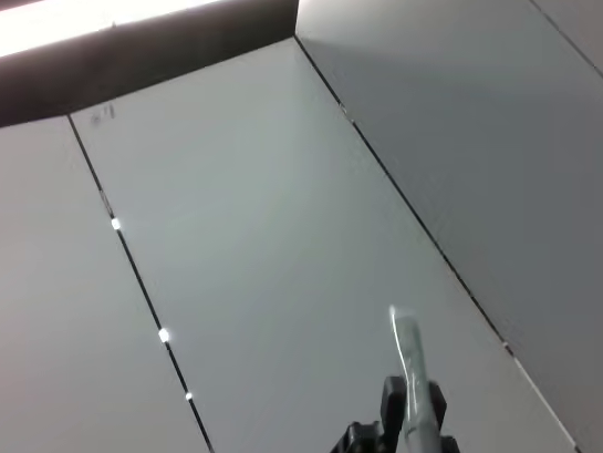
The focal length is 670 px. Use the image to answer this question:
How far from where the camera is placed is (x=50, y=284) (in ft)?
2.854

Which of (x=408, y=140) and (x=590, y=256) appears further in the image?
(x=408, y=140)

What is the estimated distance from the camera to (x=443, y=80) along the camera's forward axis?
2.663ft

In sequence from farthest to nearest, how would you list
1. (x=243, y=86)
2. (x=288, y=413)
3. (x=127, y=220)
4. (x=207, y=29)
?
(x=207, y=29) → (x=243, y=86) → (x=127, y=220) → (x=288, y=413)

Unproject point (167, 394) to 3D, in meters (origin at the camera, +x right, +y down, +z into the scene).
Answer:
(-0.162, 0.204, 0.819)

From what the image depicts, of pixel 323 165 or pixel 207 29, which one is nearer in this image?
pixel 323 165

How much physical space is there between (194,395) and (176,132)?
397mm

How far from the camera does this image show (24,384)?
2.651 ft

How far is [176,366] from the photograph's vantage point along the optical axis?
83.8 centimetres

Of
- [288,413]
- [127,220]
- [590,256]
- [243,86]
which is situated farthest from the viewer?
[243,86]

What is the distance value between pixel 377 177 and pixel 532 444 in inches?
16.58

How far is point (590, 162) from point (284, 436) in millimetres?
465

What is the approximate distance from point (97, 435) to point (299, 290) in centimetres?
30.1

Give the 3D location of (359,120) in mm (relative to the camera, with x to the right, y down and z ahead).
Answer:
(90, -166, 1041)

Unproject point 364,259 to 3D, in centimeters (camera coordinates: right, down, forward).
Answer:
(8.8, 4.6, 92.9)

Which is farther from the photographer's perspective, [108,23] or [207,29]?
[207,29]

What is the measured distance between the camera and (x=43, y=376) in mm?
814

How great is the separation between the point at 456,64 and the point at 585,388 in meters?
0.403

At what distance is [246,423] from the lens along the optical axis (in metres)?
0.814

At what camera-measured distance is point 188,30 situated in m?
2.132

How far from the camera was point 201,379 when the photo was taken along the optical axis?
32.85 inches

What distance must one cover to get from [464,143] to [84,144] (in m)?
0.540

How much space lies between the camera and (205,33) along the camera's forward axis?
7.024 feet
